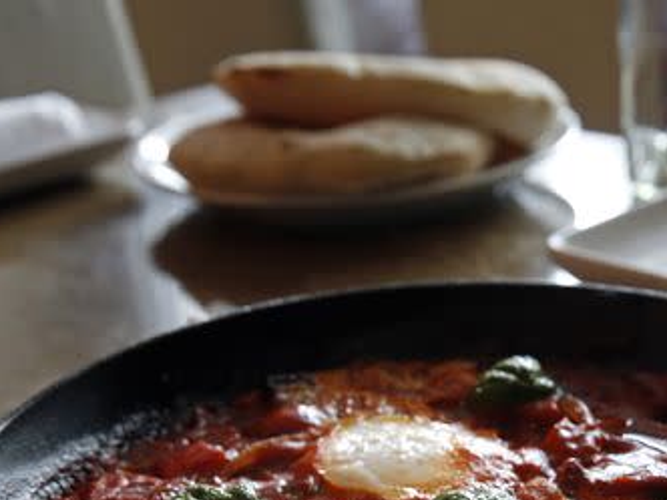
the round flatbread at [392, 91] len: 0.147 m
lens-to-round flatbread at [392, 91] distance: 0.858 m
